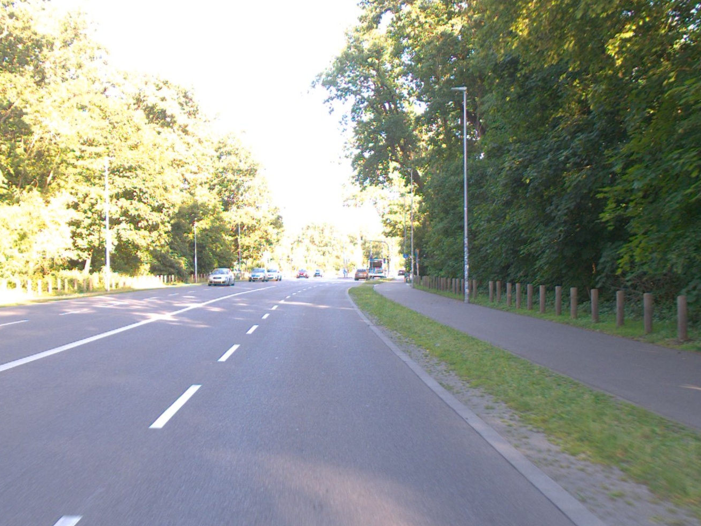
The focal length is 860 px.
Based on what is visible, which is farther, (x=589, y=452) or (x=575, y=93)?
(x=575, y=93)

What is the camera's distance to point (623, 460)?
7.06m

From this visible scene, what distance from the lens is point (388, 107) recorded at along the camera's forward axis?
69458 mm

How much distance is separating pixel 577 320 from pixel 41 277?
3696cm

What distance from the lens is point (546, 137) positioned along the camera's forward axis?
26.4 meters

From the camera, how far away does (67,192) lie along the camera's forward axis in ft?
191

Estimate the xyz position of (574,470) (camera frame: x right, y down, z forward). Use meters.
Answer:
(1.77, 1.57, 6.90)

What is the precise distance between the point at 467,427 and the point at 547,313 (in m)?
18.6

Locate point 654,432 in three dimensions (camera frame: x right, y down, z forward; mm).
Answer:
(2818, 1504, 8119)

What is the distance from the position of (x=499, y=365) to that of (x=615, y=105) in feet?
37.2

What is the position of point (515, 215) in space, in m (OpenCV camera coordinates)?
(6.18, -1.69, 32.70)

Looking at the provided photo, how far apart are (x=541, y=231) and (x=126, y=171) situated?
40.4m

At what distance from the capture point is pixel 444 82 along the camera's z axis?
138 ft

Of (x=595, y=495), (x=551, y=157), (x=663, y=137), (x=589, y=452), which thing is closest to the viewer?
(x=595, y=495)

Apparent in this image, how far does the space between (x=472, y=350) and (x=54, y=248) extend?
128 ft

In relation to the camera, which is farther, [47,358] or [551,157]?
[551,157]

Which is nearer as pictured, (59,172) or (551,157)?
(551,157)

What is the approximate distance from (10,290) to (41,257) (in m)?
6.63

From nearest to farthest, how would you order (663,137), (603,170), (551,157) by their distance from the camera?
(663,137) → (603,170) → (551,157)

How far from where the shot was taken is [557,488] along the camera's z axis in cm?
636

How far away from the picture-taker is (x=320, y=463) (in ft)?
22.8

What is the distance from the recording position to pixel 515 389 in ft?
36.0

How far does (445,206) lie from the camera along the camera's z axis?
45.1 meters
